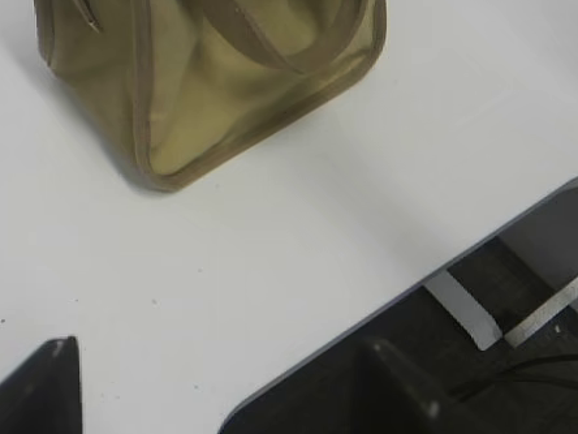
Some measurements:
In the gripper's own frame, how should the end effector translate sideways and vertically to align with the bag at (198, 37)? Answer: left 0.007 meters; up 0.040 meters
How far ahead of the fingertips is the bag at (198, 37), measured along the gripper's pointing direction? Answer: 0.273 meters
